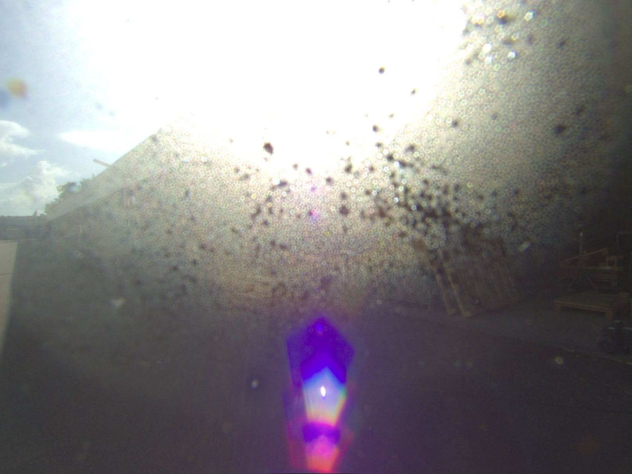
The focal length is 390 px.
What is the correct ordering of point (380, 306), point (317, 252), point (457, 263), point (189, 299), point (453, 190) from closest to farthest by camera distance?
point (457, 263)
point (380, 306)
point (189, 299)
point (317, 252)
point (453, 190)

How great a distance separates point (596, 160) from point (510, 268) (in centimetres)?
1229

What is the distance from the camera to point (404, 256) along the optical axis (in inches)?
293

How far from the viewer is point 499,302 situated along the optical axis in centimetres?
672

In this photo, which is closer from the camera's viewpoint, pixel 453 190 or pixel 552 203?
pixel 453 190

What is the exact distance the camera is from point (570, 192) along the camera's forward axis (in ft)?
47.7

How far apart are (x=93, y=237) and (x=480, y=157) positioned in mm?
39245

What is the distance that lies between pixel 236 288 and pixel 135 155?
1461 centimetres

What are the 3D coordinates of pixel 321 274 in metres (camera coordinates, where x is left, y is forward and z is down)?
(-0.12, 9.28, 0.87)

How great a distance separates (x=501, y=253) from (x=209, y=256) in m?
11.2

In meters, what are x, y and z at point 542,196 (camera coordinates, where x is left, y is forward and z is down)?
(-7.85, 13.53, -1.34)

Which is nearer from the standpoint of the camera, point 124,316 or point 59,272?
point 124,316

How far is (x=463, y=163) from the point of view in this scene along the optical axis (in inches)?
748

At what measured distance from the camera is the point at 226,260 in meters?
15.9

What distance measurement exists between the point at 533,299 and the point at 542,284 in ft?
6.80

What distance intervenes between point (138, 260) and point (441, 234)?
16646mm

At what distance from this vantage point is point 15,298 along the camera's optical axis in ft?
27.9

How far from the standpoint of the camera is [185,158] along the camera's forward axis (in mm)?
14336

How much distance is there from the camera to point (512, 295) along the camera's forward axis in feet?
23.0

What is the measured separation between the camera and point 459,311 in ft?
19.9

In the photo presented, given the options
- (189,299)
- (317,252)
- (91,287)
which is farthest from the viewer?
(91,287)

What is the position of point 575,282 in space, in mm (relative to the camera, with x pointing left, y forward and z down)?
(-5486, 8236, 927)

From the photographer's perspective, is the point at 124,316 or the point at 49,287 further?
the point at 49,287
